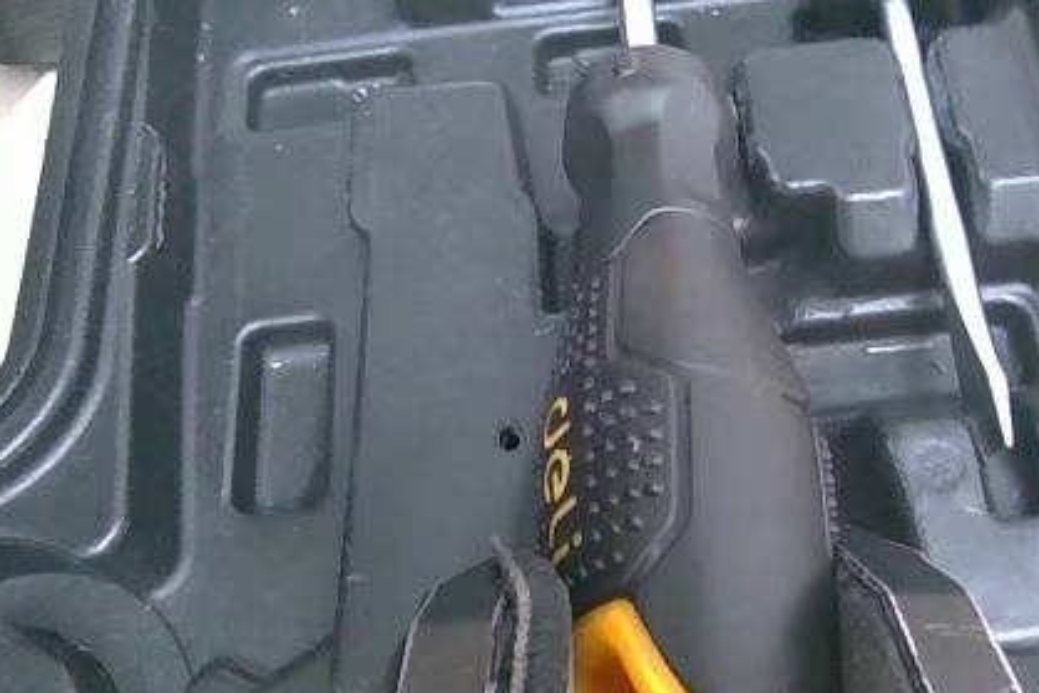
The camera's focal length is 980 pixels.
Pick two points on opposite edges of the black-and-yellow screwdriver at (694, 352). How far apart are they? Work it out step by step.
True size ≈ 2.2 cm
Endpoints: (557, 367), (782, 344)
Apparent size = √((782 - 557)² + (367 - 344)²) = 226 px
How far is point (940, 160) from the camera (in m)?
0.13
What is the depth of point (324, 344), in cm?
14.3
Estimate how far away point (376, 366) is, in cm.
12.6
